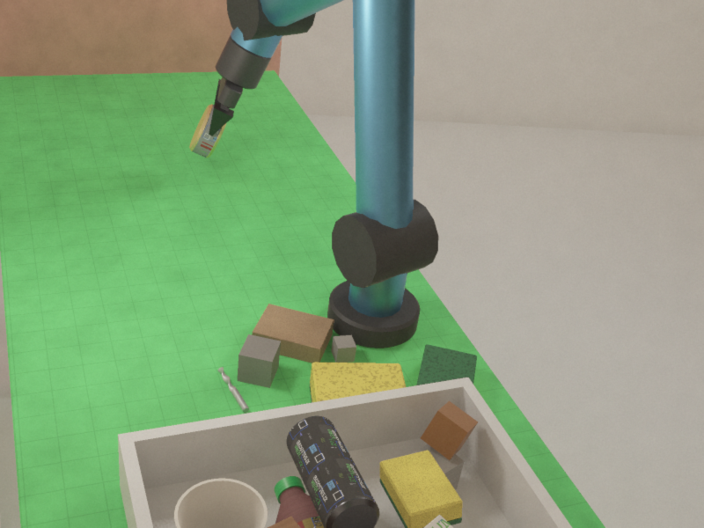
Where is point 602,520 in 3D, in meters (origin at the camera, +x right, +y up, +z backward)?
(0.597, -0.611, -2.104)

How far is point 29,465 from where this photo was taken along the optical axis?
941mm

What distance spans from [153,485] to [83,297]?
14.21 inches

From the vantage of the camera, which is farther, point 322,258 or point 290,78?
point 290,78

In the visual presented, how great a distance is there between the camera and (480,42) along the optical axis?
3.78m

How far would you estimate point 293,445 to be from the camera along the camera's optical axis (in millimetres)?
890

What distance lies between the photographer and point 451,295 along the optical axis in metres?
2.82

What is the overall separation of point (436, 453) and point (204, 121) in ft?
2.34

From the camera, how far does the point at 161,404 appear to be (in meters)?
1.04

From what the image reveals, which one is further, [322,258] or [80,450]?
[322,258]

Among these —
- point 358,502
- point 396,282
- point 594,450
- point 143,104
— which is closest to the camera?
point 358,502

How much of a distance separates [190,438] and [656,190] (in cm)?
311.3

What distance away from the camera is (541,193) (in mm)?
3497

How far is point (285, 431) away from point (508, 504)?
0.25 metres

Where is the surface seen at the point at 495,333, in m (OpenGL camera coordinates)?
(0.436, -0.212, -2.678)

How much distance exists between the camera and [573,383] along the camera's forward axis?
2524 millimetres

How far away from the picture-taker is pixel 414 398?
998mm

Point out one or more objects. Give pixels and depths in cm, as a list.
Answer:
- cube (449, 430): 94.8 cm
